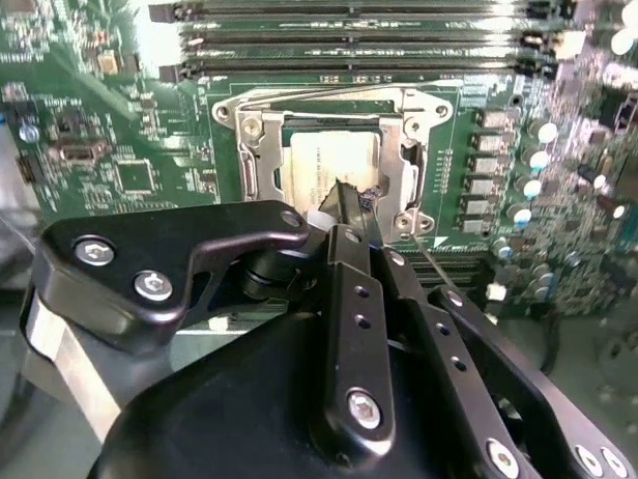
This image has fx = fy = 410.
[request] Which one is more distant from the lens: the spot at 77,275 or the spot at 588,119?
[reply] The spot at 588,119
[request] Which one is more distant from the lens: the spot at 450,327 or the spot at 160,338?
[reply] The spot at 450,327
[request] Which one is more distant from the lens: the spot at 133,389 or the spot at 408,177?
[reply] The spot at 408,177
[request] Depth of the spot at 107,308 from the viewer, in centimeters? A rough figure will do.
[reply] Around 7 centimetres
[request] Can you measure the spot at 408,177 to the spot at 77,275, in centimeters? A rough figure will do.
[reply] Around 14 centimetres
[request] I'd like to know the distance between the spot at 588,119 and the spot at 450,327. Measure in centimeters. A rough figure will do.
[reply] Around 14 centimetres
